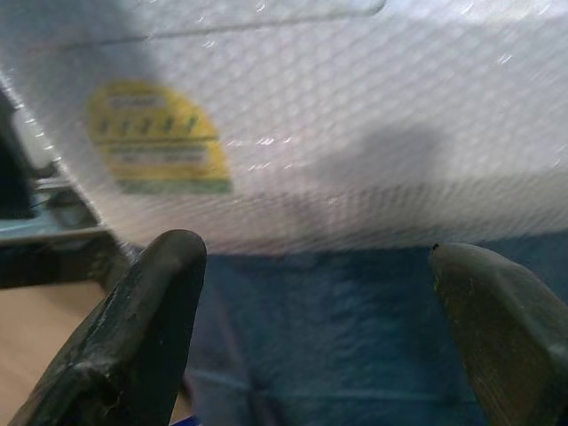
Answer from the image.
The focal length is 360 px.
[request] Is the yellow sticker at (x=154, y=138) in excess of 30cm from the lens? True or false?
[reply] False.
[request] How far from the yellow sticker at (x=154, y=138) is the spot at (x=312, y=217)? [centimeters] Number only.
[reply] 11
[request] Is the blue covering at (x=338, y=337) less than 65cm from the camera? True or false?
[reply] True.
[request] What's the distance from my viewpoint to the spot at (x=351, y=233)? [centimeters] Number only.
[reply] 26
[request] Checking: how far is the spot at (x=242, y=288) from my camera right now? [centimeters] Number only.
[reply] 31
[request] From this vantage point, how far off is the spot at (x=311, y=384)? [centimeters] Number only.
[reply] 38
